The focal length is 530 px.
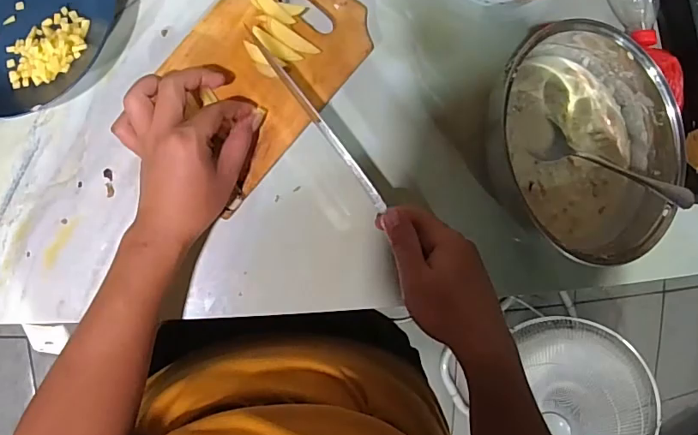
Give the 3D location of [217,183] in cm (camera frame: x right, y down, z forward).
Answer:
(-9.8, -2.6, 38.8)

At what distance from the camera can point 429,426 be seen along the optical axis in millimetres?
438

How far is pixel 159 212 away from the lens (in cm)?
37.1

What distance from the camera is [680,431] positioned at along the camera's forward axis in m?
1.61

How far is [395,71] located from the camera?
0.48 m

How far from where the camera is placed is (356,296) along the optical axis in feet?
1.56

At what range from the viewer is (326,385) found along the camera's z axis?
15.73 inches

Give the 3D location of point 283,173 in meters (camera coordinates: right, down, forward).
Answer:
(-0.058, -0.039, 0.468)

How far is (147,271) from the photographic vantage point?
14.39 inches

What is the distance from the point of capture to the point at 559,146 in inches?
19.47

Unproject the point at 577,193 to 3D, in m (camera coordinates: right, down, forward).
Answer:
(0.232, -0.026, 0.497)

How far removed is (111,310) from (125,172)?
14.4 centimetres

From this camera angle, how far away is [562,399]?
1100 mm
